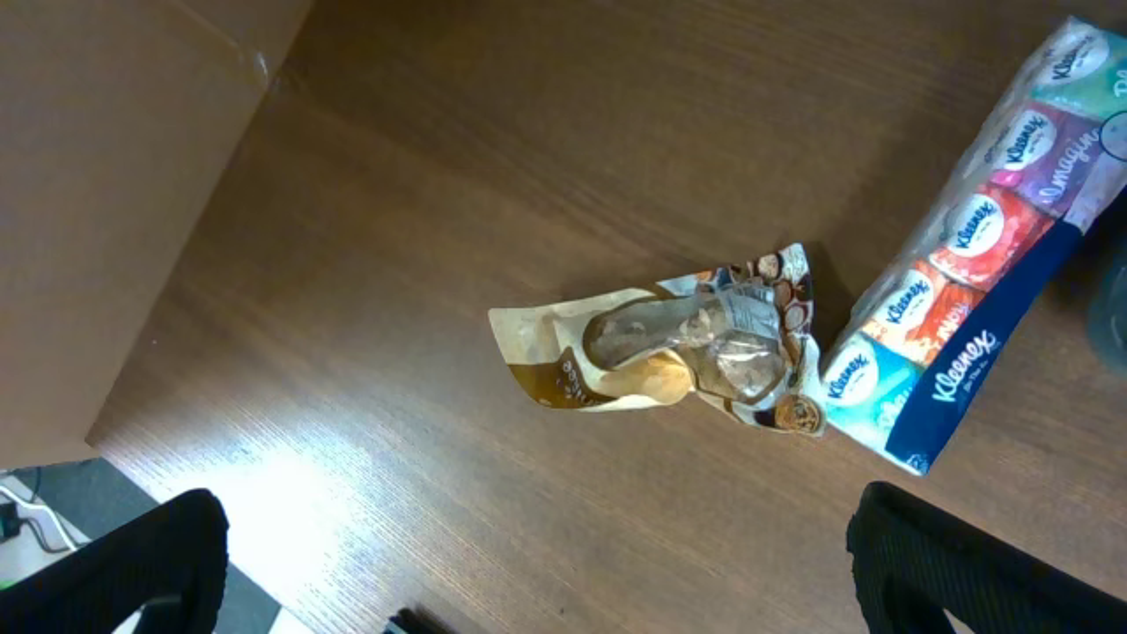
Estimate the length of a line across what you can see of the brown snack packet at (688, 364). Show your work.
Actual size: about 18.0 cm
Endpoints: (533, 397), (812, 338)
Size in the image = sqrt((812 - 533)^2 + (397 - 338)^2) = 285 px
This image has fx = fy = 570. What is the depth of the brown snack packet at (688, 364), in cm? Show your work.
Depth = focal length * actual size / size in the image = 570 * 18.0 / 285 = 36.0 cm
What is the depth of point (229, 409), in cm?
50.2
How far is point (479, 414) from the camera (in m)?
0.442
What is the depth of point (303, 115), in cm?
52.5
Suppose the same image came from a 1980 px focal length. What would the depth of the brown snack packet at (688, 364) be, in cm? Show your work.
Depth = focal length * actual size / size in the image = 1980 * 18.0 / 285 = 125.1 cm
